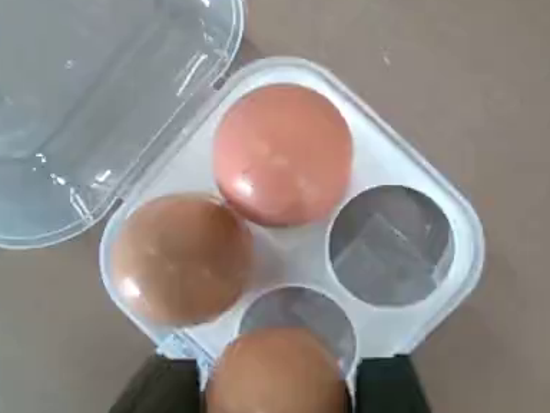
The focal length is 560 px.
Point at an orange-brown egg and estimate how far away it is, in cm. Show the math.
Pixel: (182, 254)
Opposite edges: (111, 260), (251, 260)
Size in pixels = 251 - 111 = 140 px
True size ≈ 4.2 cm
Depth = focal length · true size / size in pixels = 560 · 4.2 / 140 = 16.8 cm
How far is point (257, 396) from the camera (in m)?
0.12
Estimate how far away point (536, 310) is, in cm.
21.2
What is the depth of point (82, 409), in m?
0.23
